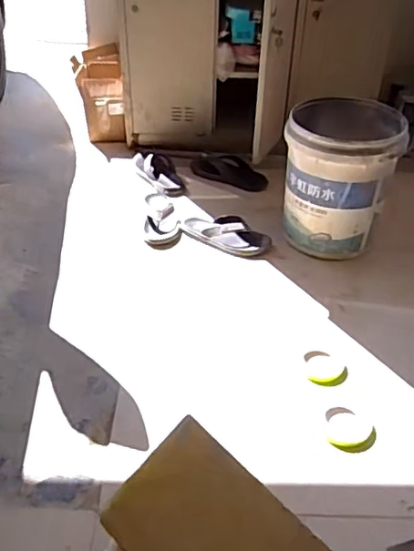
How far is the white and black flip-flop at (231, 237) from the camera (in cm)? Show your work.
Endpoints: (186, 219), (267, 253)
True size: about 25.6 cm
Size in pixels = sqrt((267 - 186)^2 + (253 - 219)^2) = 88 px
Focal length: about 550 px
Distance = focal length * true size / size in pixels = 550 * 25.6 / 88 = 160.0 cm
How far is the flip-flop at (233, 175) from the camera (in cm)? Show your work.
Endpoints: (192, 160), (268, 183)
True size: about 27.2 cm
Size in pixels = sqrt((268 - 192)^2 + (183 - 160)^2) = 79 px
Distance = focal length * true size / size in pixels = 550 * 27.2 / 79 = 189.4 cm
